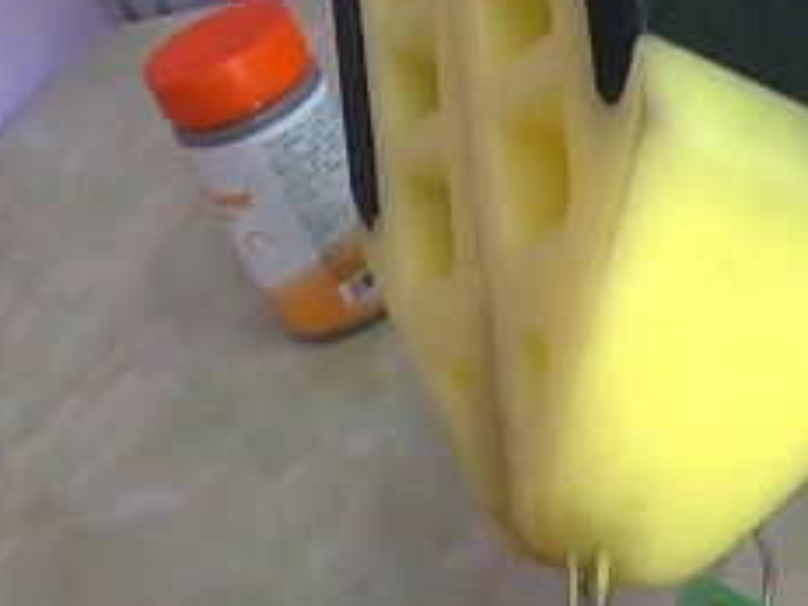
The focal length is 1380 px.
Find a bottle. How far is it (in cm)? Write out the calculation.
Position in the image: (250, 103)
Endpoints: (201, 18), (370, 324)
Apparent span = √((370 - 201)² + (324 - 18)²) = 350 px
Actual span ≈ 11.6 cm
Distance = focal length · actual span / apparent span = 1380 · 11.6 / 350 = 45.7 cm
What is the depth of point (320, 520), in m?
0.41
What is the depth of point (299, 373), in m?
0.47
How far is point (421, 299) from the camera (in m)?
0.12
